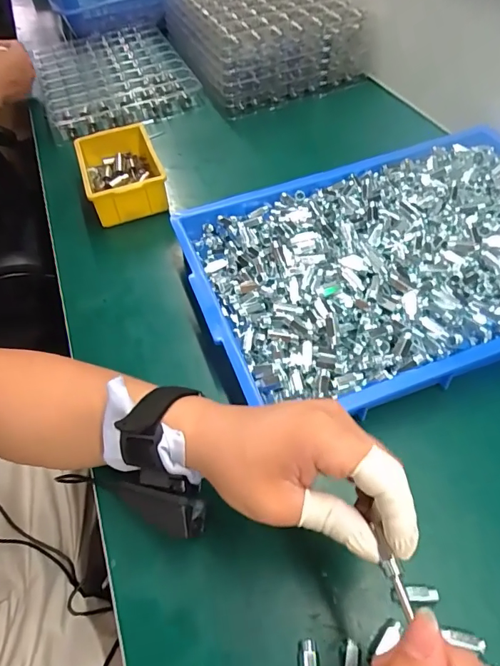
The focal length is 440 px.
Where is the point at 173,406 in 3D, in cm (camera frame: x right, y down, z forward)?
(-5.3, 5.0, 30.0)

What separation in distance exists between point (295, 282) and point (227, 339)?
0.08 metres

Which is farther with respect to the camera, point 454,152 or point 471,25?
point 471,25

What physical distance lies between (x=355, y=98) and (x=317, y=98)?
6.2 centimetres

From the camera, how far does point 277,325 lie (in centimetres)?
39.3

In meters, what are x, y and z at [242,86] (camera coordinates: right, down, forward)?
(-0.013, -0.388, 0.680)

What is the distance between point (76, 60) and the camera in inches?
33.54

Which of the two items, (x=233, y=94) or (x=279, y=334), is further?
(x=233, y=94)

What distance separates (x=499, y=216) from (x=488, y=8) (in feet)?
1.19

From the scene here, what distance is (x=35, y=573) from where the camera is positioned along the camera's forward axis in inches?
17.73

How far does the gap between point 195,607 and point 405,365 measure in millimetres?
242

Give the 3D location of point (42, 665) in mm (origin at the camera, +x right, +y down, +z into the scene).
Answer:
(-192, 305, 404)

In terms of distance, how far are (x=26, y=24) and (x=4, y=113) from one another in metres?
0.30

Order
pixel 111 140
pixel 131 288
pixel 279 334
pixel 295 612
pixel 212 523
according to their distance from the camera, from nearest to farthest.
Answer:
1. pixel 295 612
2. pixel 212 523
3. pixel 279 334
4. pixel 131 288
5. pixel 111 140

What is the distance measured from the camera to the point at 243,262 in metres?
0.44

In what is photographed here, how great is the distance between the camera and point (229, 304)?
41.9 cm

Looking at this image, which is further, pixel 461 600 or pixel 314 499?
pixel 461 600

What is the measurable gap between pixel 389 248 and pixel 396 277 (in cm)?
3.6

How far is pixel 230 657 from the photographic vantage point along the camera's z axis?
0.970 ft

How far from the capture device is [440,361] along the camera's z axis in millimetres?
369

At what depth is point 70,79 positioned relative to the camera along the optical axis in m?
0.77

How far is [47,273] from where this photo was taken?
2.416 ft

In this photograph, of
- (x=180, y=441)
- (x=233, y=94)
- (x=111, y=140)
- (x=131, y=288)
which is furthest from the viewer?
(x=233, y=94)
